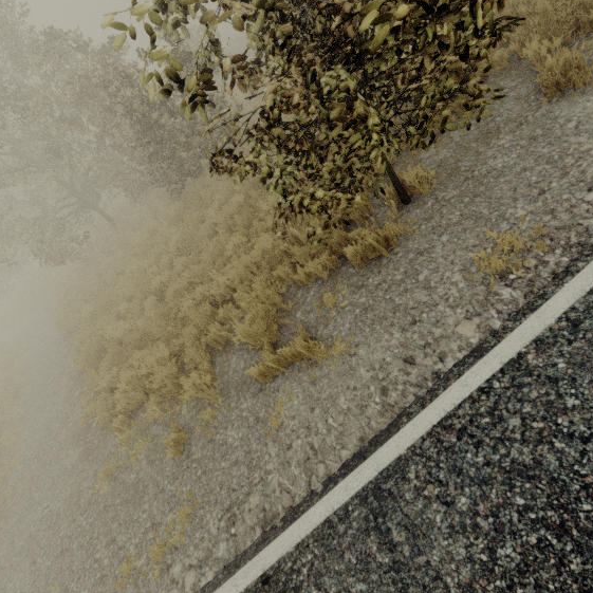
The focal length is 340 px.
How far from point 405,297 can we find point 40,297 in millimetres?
25188

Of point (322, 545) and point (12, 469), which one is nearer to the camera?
point (322, 545)

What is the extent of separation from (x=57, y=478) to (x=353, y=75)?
9014 millimetres

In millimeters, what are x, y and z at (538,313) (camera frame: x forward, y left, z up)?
(3000, -2076, -143)

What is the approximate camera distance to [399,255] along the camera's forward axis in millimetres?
4574

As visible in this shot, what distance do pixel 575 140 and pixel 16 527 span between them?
447 inches

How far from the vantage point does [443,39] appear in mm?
1908

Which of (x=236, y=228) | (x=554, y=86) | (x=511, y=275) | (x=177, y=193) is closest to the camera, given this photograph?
(x=511, y=275)

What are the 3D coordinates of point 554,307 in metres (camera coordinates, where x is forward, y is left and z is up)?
(2.95, -2.17, -0.09)

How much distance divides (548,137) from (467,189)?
1.01 meters

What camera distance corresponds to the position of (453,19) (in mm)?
1816

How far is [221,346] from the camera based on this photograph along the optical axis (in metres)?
5.83

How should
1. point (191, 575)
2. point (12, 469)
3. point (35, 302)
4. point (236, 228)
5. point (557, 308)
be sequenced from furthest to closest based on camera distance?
point (35, 302)
point (12, 469)
point (236, 228)
point (191, 575)
point (557, 308)

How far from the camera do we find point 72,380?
32.4ft

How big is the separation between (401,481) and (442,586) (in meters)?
0.68

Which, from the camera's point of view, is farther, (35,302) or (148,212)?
(35,302)

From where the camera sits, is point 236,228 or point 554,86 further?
point 236,228

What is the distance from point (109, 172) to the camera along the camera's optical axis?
15.5 m

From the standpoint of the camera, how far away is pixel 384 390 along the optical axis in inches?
141

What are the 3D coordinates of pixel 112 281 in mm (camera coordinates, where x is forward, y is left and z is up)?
(12499, 6967, 566)

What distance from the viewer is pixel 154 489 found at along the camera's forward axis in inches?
190

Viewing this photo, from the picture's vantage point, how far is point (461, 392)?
3.00 meters
